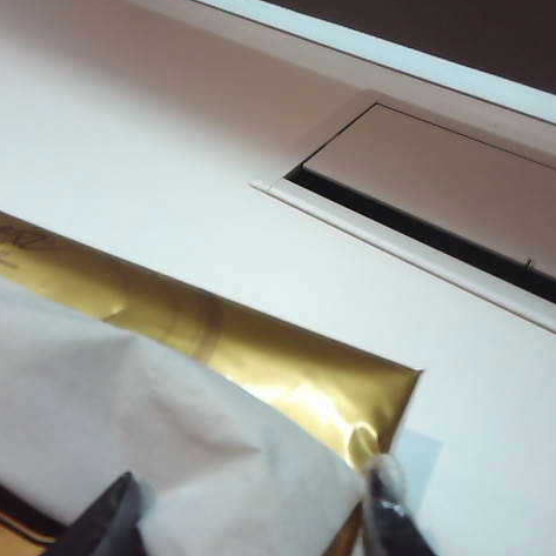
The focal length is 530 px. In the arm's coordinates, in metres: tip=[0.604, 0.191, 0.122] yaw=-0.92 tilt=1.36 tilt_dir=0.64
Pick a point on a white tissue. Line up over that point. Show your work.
White tissue: pixel (75, 426)
Spot straight below the gripper: below the picture
Error right in the picture ≈ -0.044 m
Error up in the picture ≈ 0.021 m
Picture right, in the arm's axes = (cos(yaw), sin(yaw)) = (cos(-0.92), sin(-0.92)) = (0.606, -0.796)
Picture up, in the arm's axes = (-sin(yaw), cos(yaw)) = (0.796, 0.606)
Move = error right * picture right + error up * picture up = -0.044 * (0.606, -0.796) + 0.021 * (0.796, 0.606) = (-0.010, 0.048) m
Target = tip + move = (0.604, 0.191) + (-0.010, 0.048) = (0.594, 0.239) m
Distance to move = sqrt((-0.010)^2 + 0.048^2) = 0.049 m
Lined up to begin with (within 0.02 m)? 0.049 >= 0.02, so no
